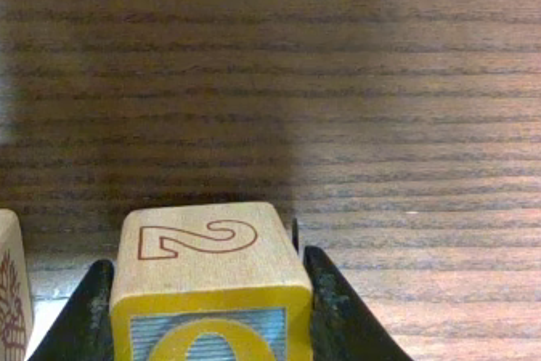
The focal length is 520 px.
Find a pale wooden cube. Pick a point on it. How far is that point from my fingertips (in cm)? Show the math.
Where the fingertips would meet: pixel (194, 306), depth: about 9.5 cm
Pale wooden cube: pixel (212, 284), depth: about 7.7 cm
Ahead = object depth - fingertip depth = 7.7 - 9.5 = -1.8 cm
Right of the fingertips: about 0.3 cm
Down from the fingertips: about -1.0 cm
Straight-line distance = sqrt(ahead^2 + right^2 + down^2) = sqrt((-1.8)^2 + 0.3^2 + (-1.0)^2) = 2.1 cm
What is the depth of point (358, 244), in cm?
11.2
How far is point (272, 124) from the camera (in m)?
0.105
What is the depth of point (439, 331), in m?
0.119
